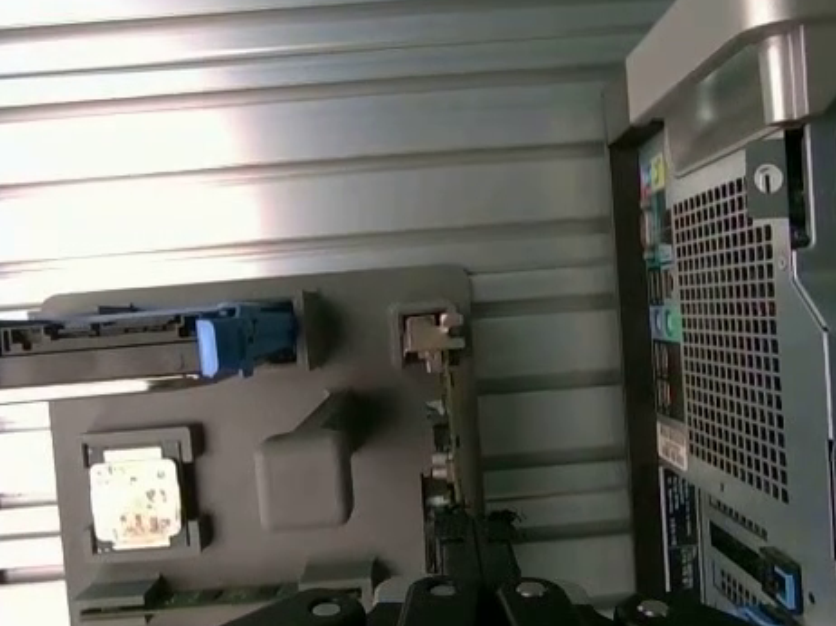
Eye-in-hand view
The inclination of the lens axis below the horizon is 89°.
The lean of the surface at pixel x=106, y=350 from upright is 88°.
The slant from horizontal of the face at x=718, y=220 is 89°.
